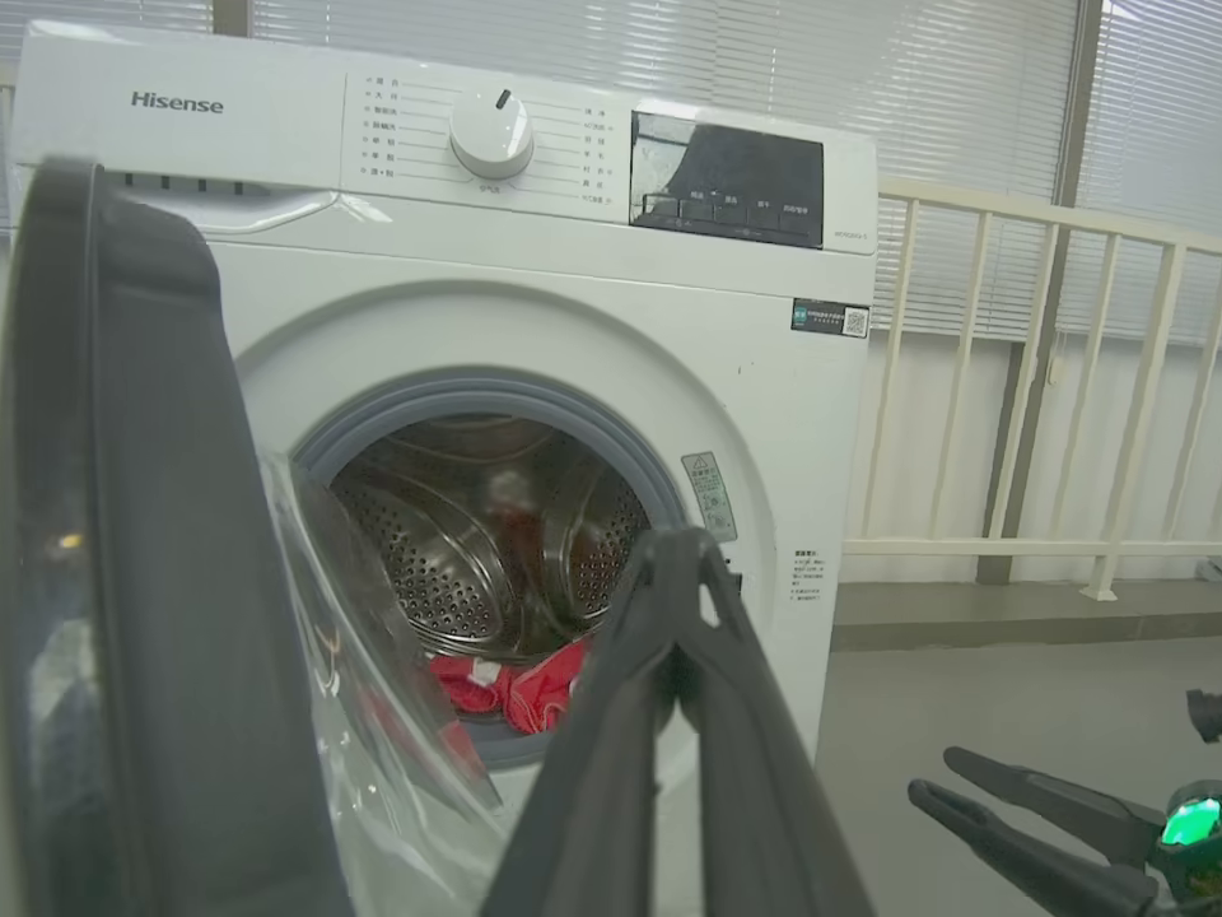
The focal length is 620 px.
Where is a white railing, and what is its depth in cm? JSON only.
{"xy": [926, 545], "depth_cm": 147.1}
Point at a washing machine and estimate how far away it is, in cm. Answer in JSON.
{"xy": [547, 265], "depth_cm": 42.6}
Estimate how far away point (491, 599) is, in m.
0.821
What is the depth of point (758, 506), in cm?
50.0
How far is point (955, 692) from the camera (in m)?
1.200
